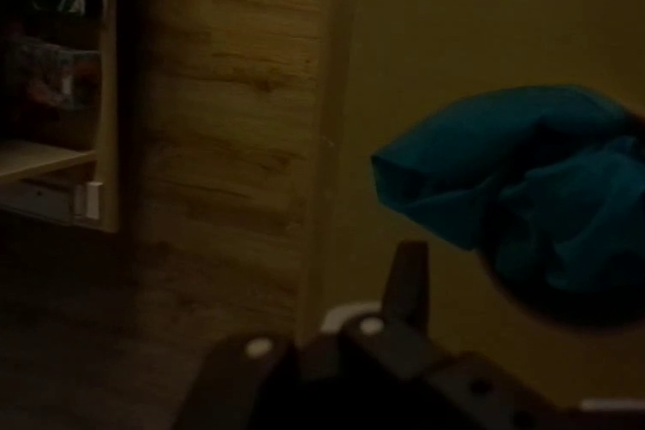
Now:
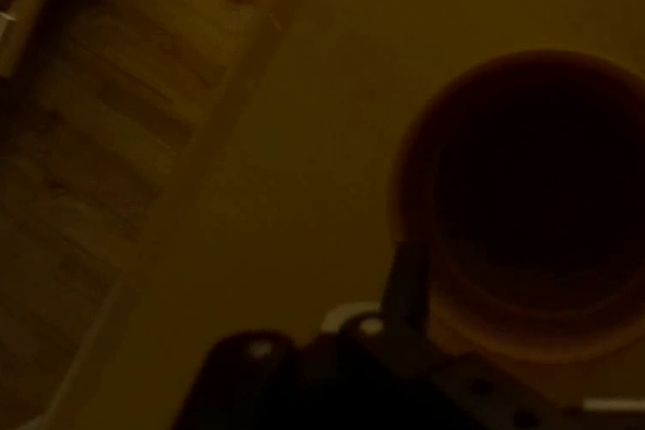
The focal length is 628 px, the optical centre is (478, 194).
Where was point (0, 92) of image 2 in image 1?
[113, 245]
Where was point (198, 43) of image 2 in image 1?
[249, 138]
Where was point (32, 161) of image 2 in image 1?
[162, 290]
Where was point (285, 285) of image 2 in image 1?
hidden
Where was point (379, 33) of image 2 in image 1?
[409, 118]
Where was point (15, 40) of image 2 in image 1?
[110, 199]
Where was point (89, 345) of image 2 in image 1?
hidden
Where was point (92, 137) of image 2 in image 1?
[199, 251]
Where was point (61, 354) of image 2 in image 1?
out of view
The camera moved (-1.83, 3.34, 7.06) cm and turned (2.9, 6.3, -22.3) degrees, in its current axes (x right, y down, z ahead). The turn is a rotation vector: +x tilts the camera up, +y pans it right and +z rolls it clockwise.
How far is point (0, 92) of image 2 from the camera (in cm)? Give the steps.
Match in image 1: (113, 245)
Lens distortion: small
Without the rotation = (113, 245) rotated by (-2.9, -6.3, 22.3) degrees = (18, 114)
Shift in y = 114 - 92 = 22 px
Pixels from centre = 114 - 194 = -80 px
Depth = (focal length * move down - pixels from centre * move ahead) / shift = (628 * 3.34 - (-80) * 7.06) / 22 = (2097.52 - (-564.8)) / 22 = 2662.32 / 22 = 121.0 cm
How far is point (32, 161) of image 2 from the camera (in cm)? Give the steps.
Match in image 1: (162, 290)
Lens distortion: small
Without the rotation = (162, 290) rotated by (-2.9, -6.3, 22.3) degrees = (49, 179)
Shift in y = 179 - 161 = 18 px
Pixels from centre = 179 - 194 = -15 px
Depth = (focal length * move down - pixels from centre * move ahead) / shift = (628 * 3.34 - (-15) * 7.06) / 18 = (2097.52 - (-105.9)) / 18 = 2203.42 / 18 = 122.4 cm
